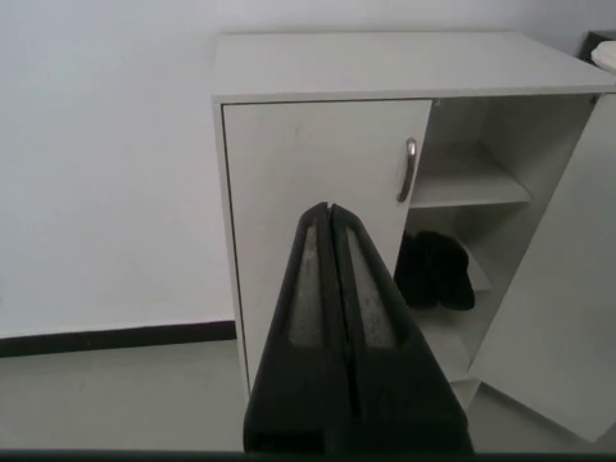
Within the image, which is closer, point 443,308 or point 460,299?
point 460,299

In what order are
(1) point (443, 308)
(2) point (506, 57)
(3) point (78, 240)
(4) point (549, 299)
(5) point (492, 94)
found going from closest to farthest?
(5) point (492, 94)
(2) point (506, 57)
(4) point (549, 299)
(3) point (78, 240)
(1) point (443, 308)

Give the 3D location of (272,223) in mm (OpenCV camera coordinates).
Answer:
(-49, -9, 572)

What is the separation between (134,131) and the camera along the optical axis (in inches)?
30.45

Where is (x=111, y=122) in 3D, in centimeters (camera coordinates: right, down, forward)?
(-36.2, -19.9, 75.7)

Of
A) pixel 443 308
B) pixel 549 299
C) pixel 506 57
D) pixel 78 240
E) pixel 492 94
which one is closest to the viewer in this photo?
pixel 492 94

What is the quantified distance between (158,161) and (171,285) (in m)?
0.343

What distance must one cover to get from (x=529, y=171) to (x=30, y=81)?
868 millimetres

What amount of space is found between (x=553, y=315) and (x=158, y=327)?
35.70 inches

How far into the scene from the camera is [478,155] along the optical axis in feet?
2.780

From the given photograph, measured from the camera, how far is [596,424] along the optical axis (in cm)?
81.7

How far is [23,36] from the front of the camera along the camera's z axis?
65.4cm

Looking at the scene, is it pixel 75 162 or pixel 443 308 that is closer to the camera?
pixel 75 162

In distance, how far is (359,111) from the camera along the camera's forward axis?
497mm

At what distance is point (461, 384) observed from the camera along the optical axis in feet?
3.293

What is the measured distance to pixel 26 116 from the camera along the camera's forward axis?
726 mm

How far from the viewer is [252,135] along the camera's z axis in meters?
0.487

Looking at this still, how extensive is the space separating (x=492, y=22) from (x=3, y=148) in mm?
916

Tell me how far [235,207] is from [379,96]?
22.1 cm

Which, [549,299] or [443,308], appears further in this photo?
[443,308]

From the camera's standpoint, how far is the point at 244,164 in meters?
0.507

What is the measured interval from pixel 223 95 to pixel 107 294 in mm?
748

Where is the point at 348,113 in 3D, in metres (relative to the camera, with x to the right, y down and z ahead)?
(0.047, -0.138, 0.497)
